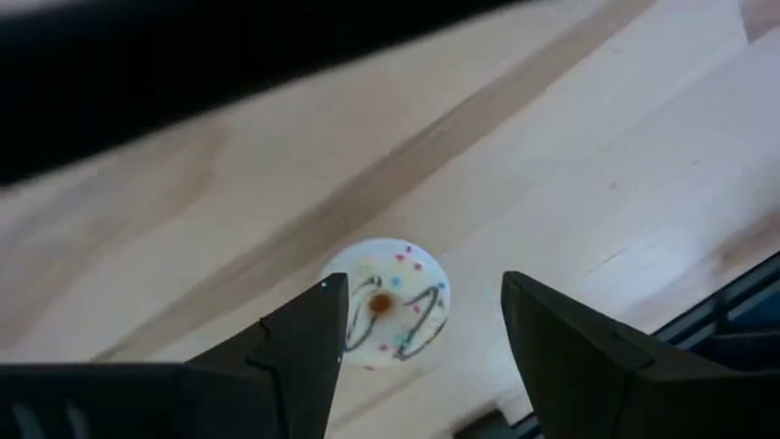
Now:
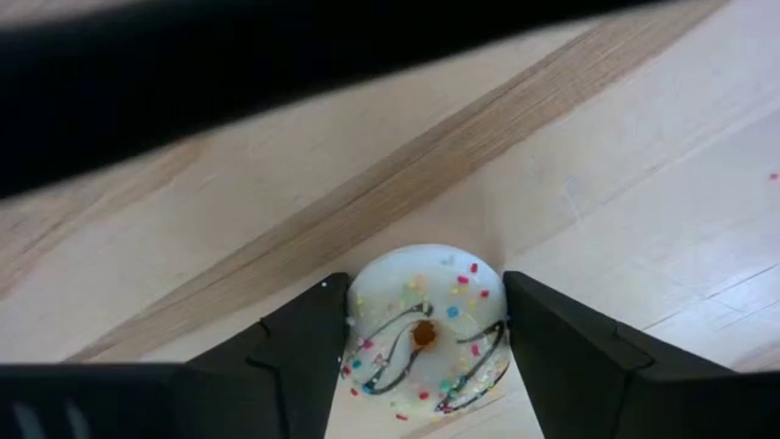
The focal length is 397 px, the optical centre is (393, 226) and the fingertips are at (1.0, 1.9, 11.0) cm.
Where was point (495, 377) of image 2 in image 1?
[435, 330]
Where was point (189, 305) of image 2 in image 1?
[196, 305]
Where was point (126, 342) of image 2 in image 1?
[140, 341]
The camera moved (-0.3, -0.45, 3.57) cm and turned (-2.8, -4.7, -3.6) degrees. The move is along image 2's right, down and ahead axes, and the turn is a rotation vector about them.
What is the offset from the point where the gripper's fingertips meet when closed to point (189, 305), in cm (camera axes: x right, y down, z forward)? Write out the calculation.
Same point in image 1: (196, 305)
Lens distortion: small
Without the rotation = (196, 305) rotated by (2.8, 4.7, 3.6) degrees = (233, 272)
Disparity in x = 233 - 189 = 44 px
Pixels from centre = 233 - 393 = -160 px
Depth = (focal length * move right - pixels from centre * move ahead) / disparity = (397 * (-0.3) - (-160) * 3.57) / 44 = (-119.1 - (-571.2)) / 44 = 452.1 / 44 = 10.3 cm
Right of the camera = (x - centre x) * depth / focal length = (189 - 393) * 10.3 / 397 = -5.3 cm
Down from the camera = (y - centre y) * depth / focal length = (305 - 226) * 10.3 / 397 = 2.0 cm
Offset = (right, down, depth) - fingertips = (-5.3, 2.0, 10.3) - (1.0, 1.9, 11.0) = (-6.3, 0.1, -0.7) cm
Would closing now pinch that exact spot? no
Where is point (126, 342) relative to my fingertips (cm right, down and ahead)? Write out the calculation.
Same point in image 1: (140, 341)
Lens distortion: small
Without the rotation = (140, 341) rotated by (2.8, 4.7, 3.6) degrees = (181, 301)
Disparity in x = 181 - 126 = 55 px
Pixels from centre = 181 - 393 = -212 px
Depth = (focal length * move right - pixels from centre * move ahead) / disparity = (397 * (-0.3) - (-212) * 3.57) / 55 = (-119.1 - (-756.84)) / 55 = 637.74 / 55 = 11.6 cm
Right of the camera = (x - centre x) * depth / focal length = (126 - 393) * 11.6 / 397 = -7.8 cm
Down from the camera = (y - centre y) * depth / focal length = (342 - 226) * 11.6 / 397 = 3.4 cm
Offset = (right, down, depth) - fingertips = (-7.8, 3.4, 11.6) - (1.0, 1.9, 11.0) = (-8.8, 1.5, 0.6) cm
Would closing now pinch that exact spot? no
